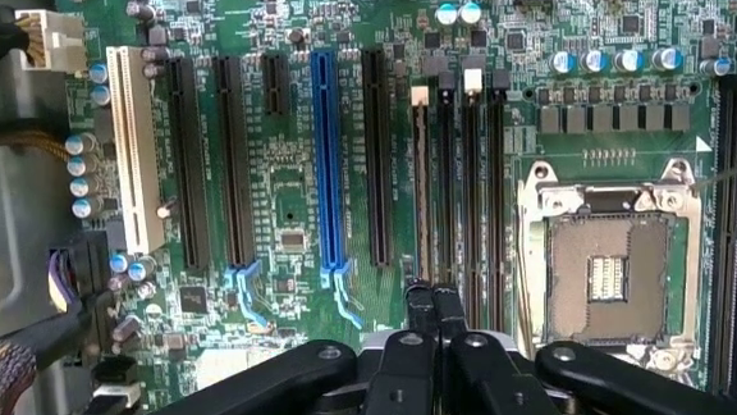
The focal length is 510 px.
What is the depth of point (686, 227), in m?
0.209
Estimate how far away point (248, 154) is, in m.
0.215
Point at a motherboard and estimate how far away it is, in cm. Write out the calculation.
Location: (328, 126)
Opposite edges: (75, 176), (716, 122)
Span in pixels = sqrt((716 - 75)^2 + (176 - 122)^2) = 643 px
Physical span: about 27.1 cm
Depth = focal length * physical span / span in pixels = 510 * 27.1 / 643 = 21.5 cm
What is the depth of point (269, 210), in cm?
21.9
